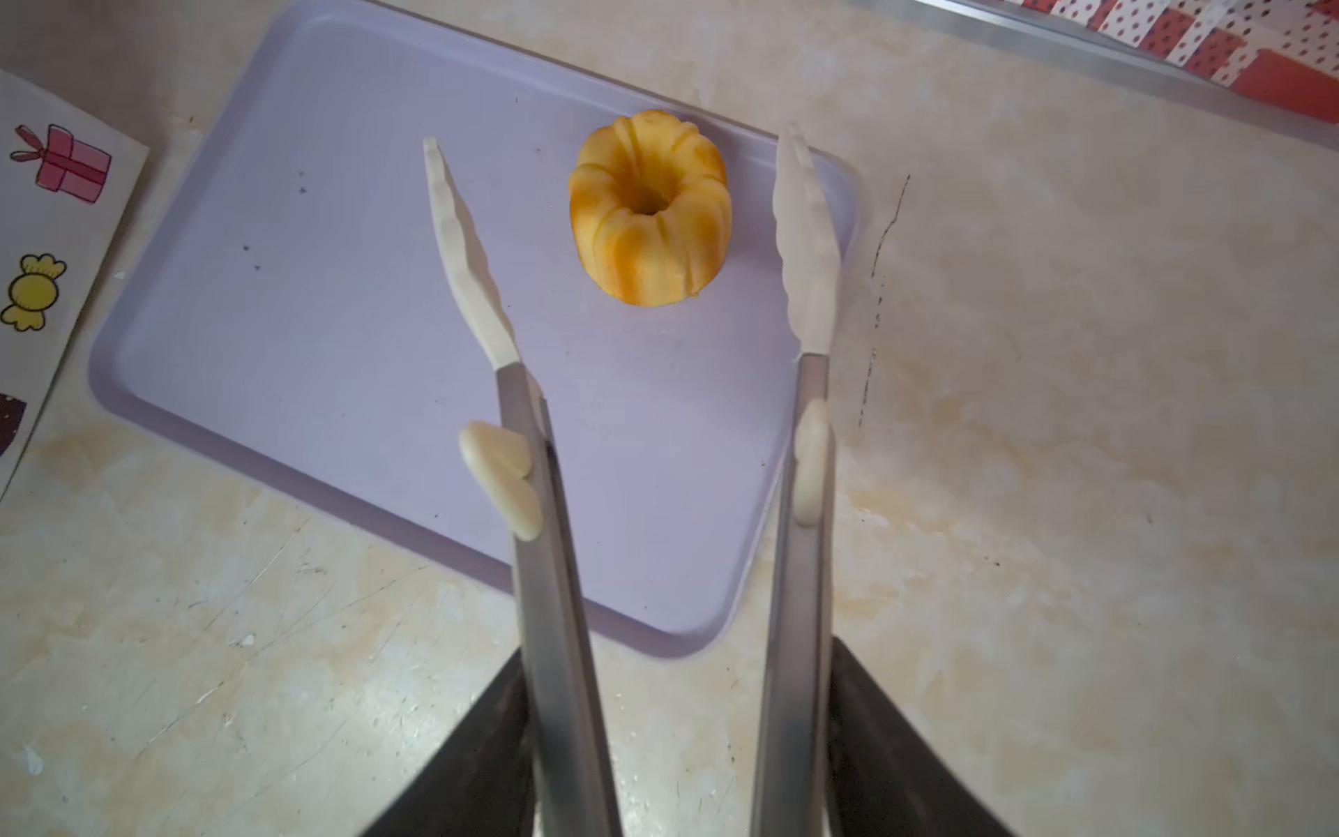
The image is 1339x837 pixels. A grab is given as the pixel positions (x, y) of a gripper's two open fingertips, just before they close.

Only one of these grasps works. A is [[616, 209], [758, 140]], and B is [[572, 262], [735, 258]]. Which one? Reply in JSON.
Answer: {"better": "B", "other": "finger_hits_object"}

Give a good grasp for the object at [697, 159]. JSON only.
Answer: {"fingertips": [[573, 255], [734, 230]]}

